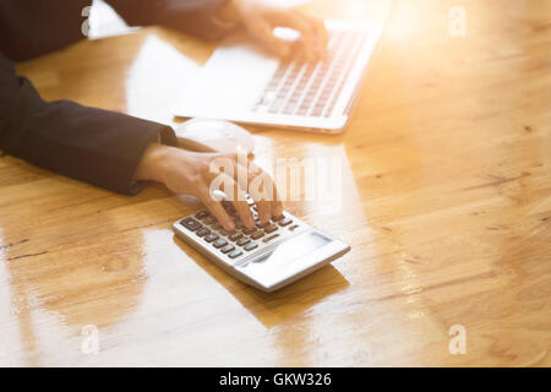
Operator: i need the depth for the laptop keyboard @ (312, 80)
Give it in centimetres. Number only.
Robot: 123.8
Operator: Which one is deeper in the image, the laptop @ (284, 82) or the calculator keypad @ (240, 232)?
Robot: laptop
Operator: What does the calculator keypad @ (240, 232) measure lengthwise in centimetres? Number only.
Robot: 11.4
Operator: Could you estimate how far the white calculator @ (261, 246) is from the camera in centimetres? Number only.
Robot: 95.6
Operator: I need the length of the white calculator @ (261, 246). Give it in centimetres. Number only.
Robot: 16.7
